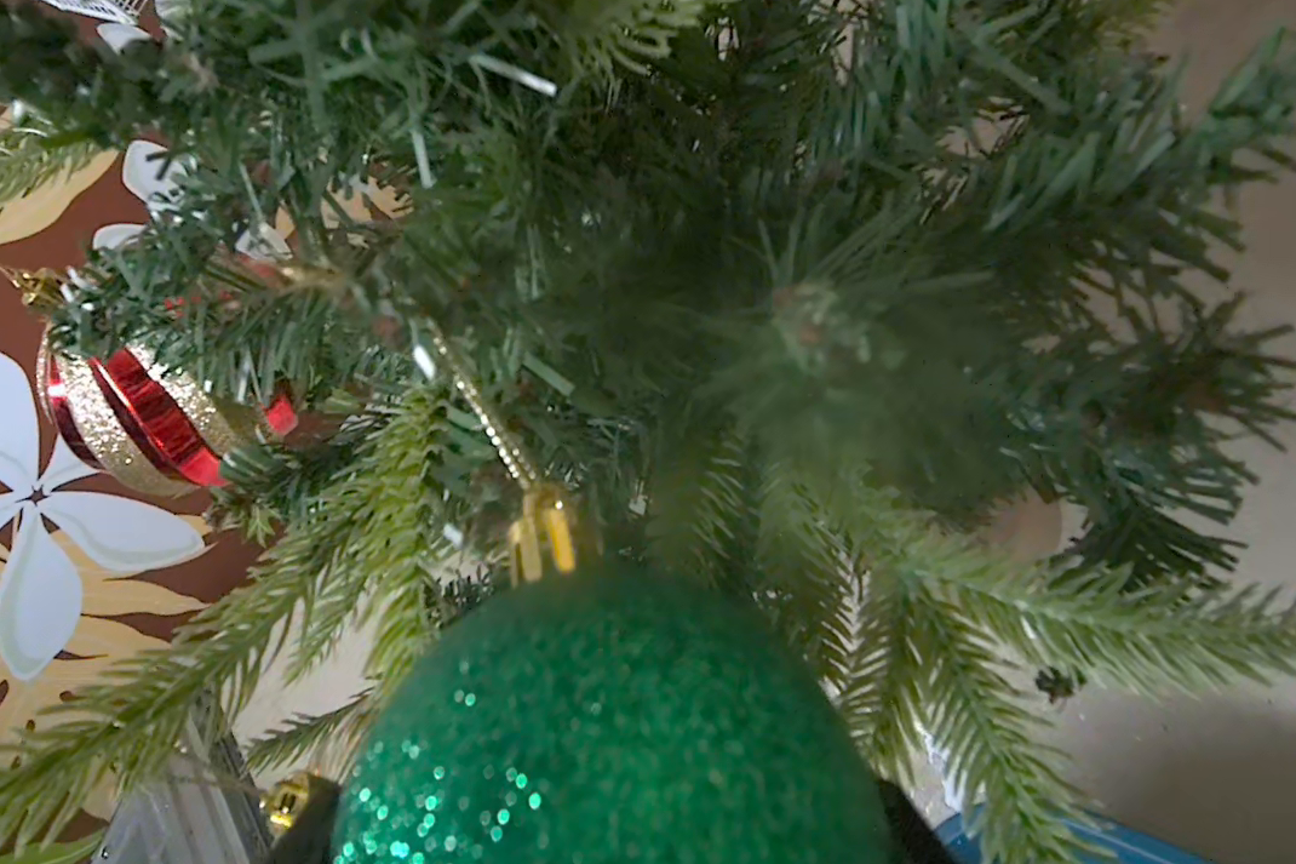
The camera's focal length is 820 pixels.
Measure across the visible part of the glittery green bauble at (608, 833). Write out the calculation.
Actual size: about 5.1 cm
Edges: (333, 833), (890, 833)
Apparent size = 890 - 333 = 557 px
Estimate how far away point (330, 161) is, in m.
0.138
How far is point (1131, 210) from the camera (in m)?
0.133
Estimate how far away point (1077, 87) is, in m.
0.141
